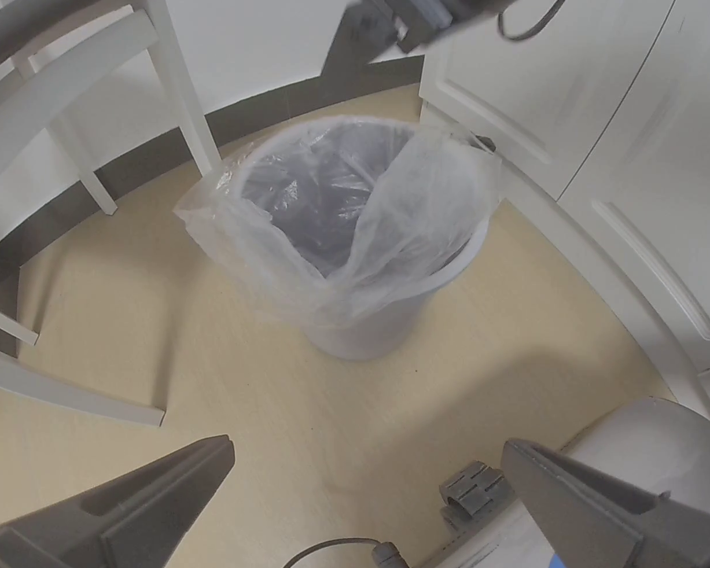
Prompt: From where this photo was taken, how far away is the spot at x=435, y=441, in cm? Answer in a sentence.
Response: The camera sees the spot at x=435, y=441 at a depth of 36.2 centimeters.

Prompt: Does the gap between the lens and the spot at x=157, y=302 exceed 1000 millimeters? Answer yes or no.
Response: No

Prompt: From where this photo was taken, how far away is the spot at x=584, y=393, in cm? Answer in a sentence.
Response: The camera is separated from the spot at x=584, y=393 by 38.1 centimeters.

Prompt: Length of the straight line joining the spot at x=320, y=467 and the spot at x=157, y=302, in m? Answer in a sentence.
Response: The distance of the spot at x=320, y=467 from the spot at x=157, y=302 is about 0.384 meters.

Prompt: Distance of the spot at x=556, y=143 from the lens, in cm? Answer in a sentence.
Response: The depth of the spot at x=556, y=143 is 40.5 centimeters.

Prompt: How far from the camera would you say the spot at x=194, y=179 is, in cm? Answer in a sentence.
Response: The spot at x=194, y=179 has a depth from the camera of 60.5 centimeters.

